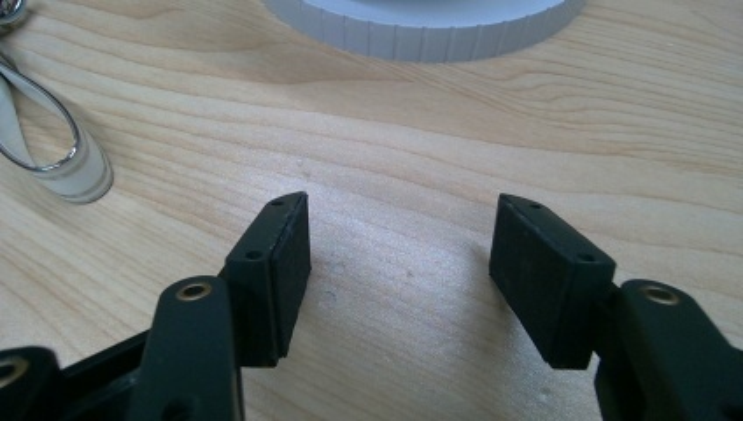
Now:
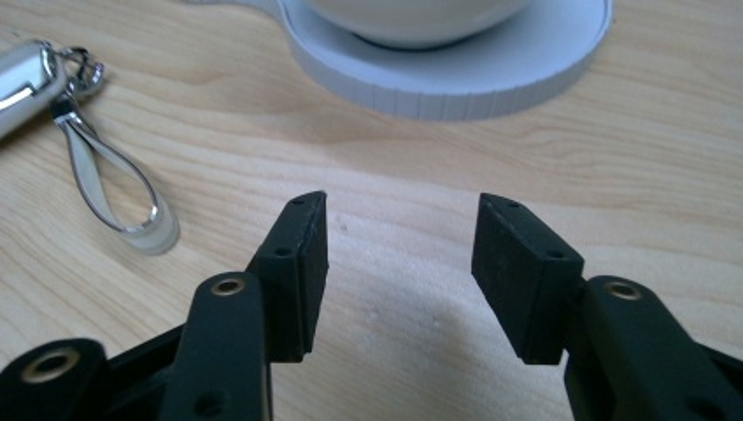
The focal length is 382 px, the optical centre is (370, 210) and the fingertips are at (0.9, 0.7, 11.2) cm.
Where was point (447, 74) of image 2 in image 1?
[427, 7]
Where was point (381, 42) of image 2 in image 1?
out of view
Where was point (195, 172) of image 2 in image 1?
[135, 113]
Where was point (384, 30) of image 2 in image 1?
out of view
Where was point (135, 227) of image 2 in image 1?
[51, 165]
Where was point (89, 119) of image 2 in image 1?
[9, 53]
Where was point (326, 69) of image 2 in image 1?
[290, 1]
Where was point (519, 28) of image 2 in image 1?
out of view
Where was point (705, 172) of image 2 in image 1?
[704, 119]
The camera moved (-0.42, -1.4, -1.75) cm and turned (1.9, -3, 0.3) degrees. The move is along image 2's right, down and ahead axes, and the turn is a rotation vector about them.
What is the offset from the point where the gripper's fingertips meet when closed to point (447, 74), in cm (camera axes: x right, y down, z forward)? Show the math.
Match in image 1: (427, 7)
Lens distortion: small
With the camera's turn undone = (427, 7) rotated by (-1.9, 3, -0.3) degrees = (445, 21)
Parallax in y = 21 - 74 = -53 px
Pixels from centre = 21 - 210 = -189 px
Depth = (focal length · move down - pixels from centre · move ahead) / parallax = (382 · (-1.4) - (-189) · (-1.75)) / (-53) = (-534.8 - 330.75) / (-53) = -865.55 / (-53) = 16.3 cm
Right of the camera = (x - centre x) · depth / focal length = (447 - 370) · 16.3 / 382 = 3.3 cm
Down from the camera = (y - centre y) · depth / focal length = (74 - 210) · 16.3 / 382 = -5.8 cm
From the fingertips = (right, down, depth) - fingertips = (3.3, -5.8, 16.3) - (0.9, 0.7, 11.2) = (2.4, -6.5, 5.1) cm
Would the fingertips close on that exact spot? no
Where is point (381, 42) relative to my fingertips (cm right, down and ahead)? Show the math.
Match in image 1: out of view, so can't triangulate
Depth by eye ≈ 16.9 cm
Right of the camera = (x - centre x) · depth / focal length = (381 - 370) · 16.9 / 382 = 0.5 cm
Down from the camera = (y - centre y) · depth / focal length = (42 - 210) · 16.9 / 382 = -7.4 cm
From the fingertips = (right, down, depth) - fingertips = (0.5, -7.4, 16.9) - (0.9, 0.7, 11.2) = (-0.4, -8.1, 5.7) cm
Would the fingertips close on that exact spot? no
